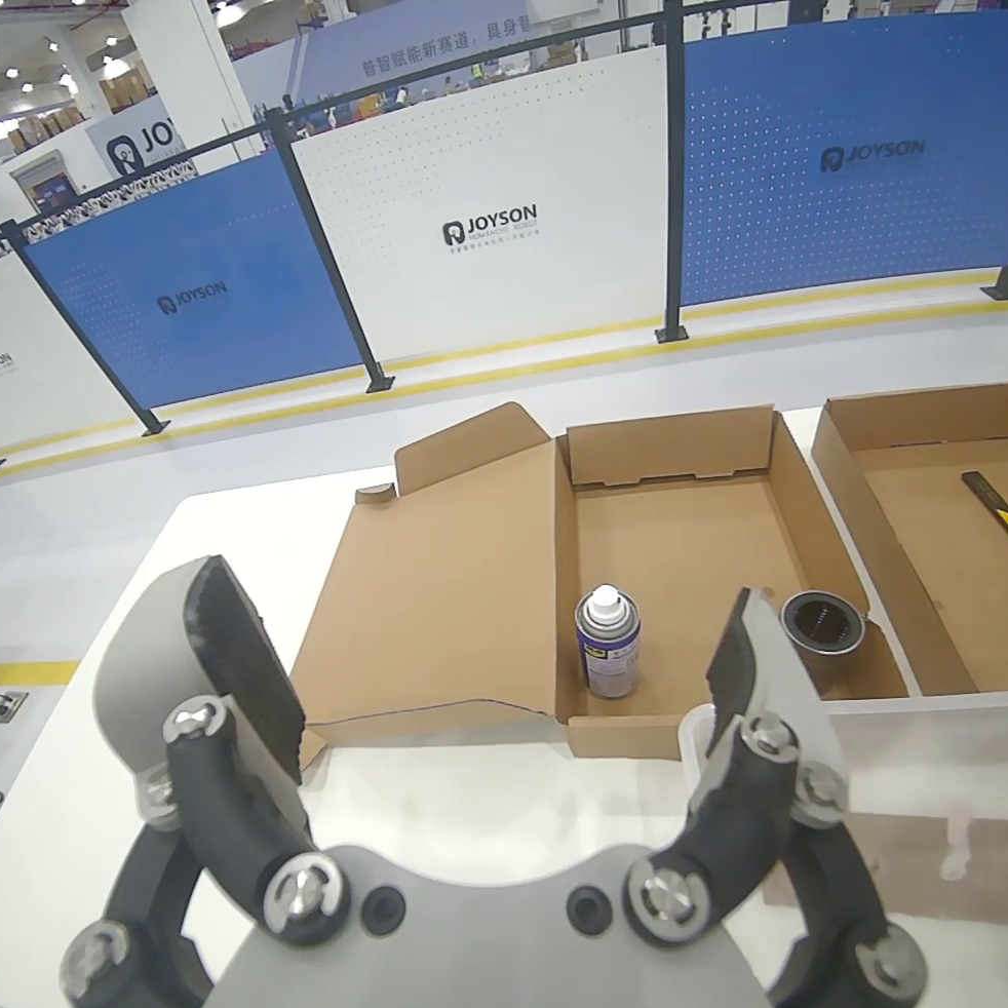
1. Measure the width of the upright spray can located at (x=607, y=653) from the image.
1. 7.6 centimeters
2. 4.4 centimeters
2. 4.4 centimeters
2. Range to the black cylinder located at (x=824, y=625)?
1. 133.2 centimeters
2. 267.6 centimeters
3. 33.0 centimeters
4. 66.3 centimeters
3. 33.0 centimeters
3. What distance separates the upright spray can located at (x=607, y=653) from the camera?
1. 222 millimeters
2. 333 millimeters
2. 333 millimeters
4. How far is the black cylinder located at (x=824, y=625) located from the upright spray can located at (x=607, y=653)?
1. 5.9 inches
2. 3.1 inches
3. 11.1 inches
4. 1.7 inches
1. 5.9 inches
